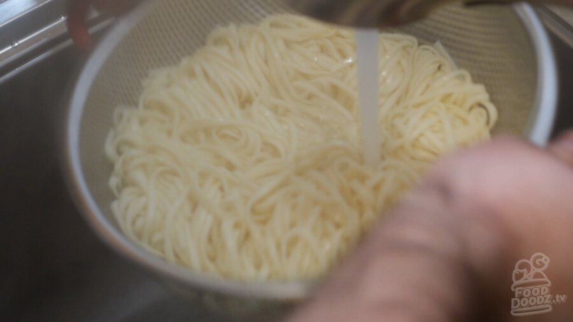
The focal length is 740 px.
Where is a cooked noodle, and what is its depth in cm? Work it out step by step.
Location: (281, 146)
Edges: (112, 206), (481, 85)
Size in pixels = sqrt((481 - 112)**2 + (206 - 85)**2) = 388 px
True size ~ 18.0 cm
Depth = focal length * true size / size in pixels = 740 * 18.0 / 388 = 34.3 cm
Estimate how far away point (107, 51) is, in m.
0.330
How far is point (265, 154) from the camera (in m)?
0.343
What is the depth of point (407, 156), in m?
0.334
